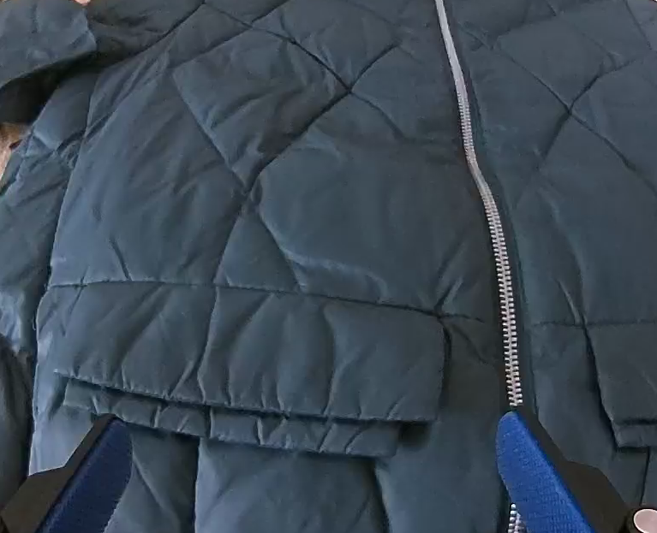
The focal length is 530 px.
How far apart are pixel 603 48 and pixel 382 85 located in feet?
0.61

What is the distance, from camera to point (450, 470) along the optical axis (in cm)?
17.1

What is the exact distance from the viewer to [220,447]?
0.17m

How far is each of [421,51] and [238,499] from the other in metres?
0.28

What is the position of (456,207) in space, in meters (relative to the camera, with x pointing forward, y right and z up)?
(0.228, 0.057, 0.027)

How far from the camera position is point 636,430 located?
0.581ft

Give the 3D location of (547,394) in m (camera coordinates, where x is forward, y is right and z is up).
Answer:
(0.187, 0.086, -0.050)

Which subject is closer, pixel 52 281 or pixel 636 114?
pixel 52 281

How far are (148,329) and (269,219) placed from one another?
6.9cm

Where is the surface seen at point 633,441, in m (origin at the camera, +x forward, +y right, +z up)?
(0.176, 0.123, -0.069)

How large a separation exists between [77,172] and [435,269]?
178 mm

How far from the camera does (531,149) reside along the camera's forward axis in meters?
0.27

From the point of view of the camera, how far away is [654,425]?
0.18 meters

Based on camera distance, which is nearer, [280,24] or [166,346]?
[166,346]

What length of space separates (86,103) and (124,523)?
225 millimetres

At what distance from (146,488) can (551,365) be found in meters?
0.16

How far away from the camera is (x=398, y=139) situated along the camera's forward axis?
0.26 metres

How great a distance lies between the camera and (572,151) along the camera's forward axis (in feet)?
0.87

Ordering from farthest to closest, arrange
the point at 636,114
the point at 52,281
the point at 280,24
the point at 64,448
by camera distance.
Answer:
the point at 280,24 → the point at 636,114 → the point at 52,281 → the point at 64,448

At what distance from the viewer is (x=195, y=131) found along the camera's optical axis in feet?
0.82

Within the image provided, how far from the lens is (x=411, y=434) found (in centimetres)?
17.4

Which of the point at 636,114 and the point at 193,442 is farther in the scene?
the point at 636,114

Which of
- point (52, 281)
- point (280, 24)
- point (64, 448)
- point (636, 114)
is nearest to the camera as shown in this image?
point (64, 448)
